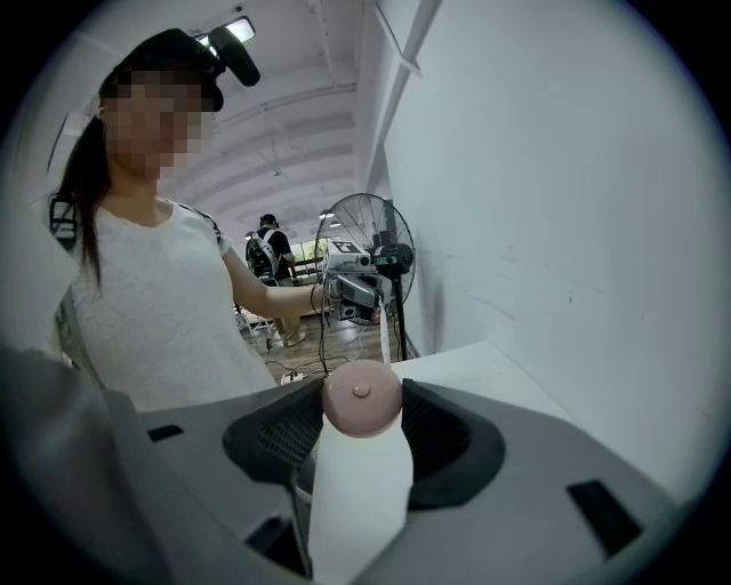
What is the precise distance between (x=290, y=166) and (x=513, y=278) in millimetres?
4198

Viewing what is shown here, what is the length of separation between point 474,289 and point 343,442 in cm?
66.1

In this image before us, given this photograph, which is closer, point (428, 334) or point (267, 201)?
point (428, 334)

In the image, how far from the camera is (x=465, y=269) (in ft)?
2.120

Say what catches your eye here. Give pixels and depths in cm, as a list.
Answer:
- pink tape measure (360, 397): 9.6 cm

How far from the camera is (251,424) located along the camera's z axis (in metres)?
0.049

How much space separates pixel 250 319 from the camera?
2.927 meters

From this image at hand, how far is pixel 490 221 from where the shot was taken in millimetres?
447

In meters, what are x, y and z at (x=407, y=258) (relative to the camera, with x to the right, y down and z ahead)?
(0.205, -0.184, 0.817)

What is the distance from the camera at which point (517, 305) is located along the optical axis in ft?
1.313

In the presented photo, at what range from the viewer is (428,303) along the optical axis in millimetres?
1129

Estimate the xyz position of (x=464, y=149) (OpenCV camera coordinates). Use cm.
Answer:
(34.3, -50.9, 44.0)

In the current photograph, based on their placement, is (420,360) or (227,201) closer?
(420,360)

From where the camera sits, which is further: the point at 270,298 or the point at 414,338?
the point at 414,338

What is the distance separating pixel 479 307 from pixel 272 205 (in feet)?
15.403

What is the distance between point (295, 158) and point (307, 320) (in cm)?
321.9

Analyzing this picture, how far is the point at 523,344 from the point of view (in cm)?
38.5

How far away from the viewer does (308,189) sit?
3570 mm
